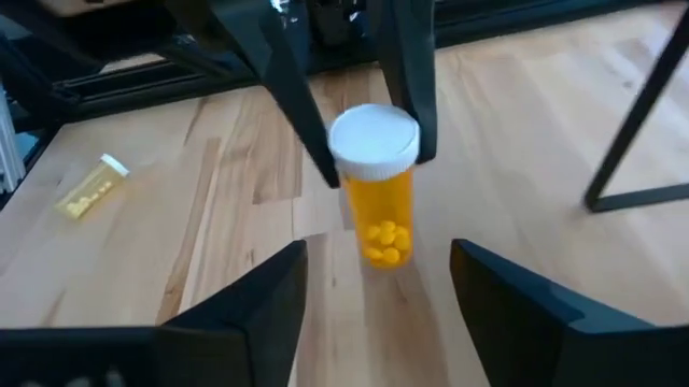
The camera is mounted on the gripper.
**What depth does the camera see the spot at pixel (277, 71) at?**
Around 104 mm.

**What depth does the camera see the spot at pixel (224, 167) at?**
Around 330 mm.

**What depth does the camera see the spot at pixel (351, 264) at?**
Around 244 mm.

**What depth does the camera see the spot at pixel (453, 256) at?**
Around 105 mm.

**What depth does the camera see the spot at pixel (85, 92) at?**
Around 435 mm.

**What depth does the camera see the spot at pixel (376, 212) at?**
Around 116 mm.

